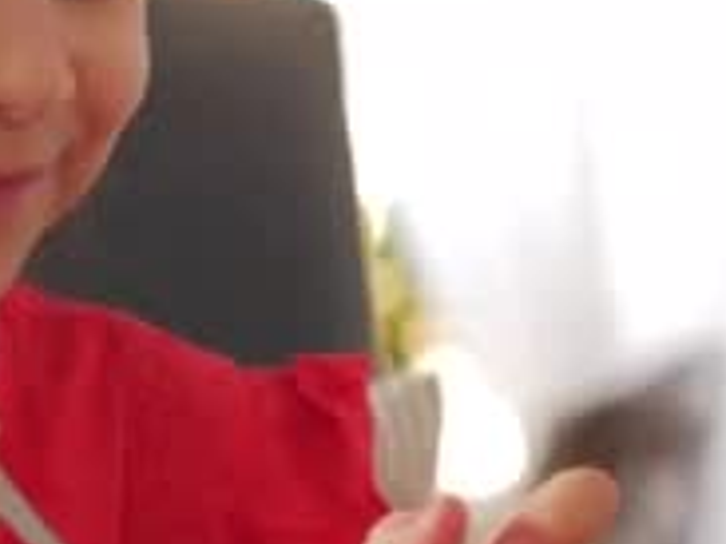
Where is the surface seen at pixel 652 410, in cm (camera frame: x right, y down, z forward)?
(28, 14, 326)

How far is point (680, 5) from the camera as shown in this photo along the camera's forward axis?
3233mm

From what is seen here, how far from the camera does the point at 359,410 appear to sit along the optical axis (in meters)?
1.38

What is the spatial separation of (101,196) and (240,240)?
3.1 inches

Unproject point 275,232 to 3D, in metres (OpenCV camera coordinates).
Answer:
(-0.05, -0.02, 1.75)

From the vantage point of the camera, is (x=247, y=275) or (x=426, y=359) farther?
(x=426, y=359)

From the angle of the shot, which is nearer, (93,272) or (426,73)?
(93,272)

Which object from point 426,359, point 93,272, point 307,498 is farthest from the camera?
point 426,359

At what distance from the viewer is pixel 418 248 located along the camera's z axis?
10.5 feet

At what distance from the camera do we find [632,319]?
324 cm

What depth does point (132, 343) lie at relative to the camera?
142 cm

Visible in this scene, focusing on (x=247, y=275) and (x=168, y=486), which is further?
(x=247, y=275)

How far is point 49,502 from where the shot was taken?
1.34m

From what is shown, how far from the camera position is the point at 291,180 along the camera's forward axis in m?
1.76

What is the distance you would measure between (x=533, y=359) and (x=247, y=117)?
1.48m

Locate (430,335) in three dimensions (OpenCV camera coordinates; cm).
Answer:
(6, 6, 322)

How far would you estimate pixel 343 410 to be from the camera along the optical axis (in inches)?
54.7

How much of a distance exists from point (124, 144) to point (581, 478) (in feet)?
2.30

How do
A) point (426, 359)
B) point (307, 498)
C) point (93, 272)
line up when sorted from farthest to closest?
point (426, 359)
point (93, 272)
point (307, 498)

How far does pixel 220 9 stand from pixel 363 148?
1430 millimetres

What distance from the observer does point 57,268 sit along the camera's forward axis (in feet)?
5.59

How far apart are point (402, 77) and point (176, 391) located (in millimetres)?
1820

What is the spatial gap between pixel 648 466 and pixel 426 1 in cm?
50
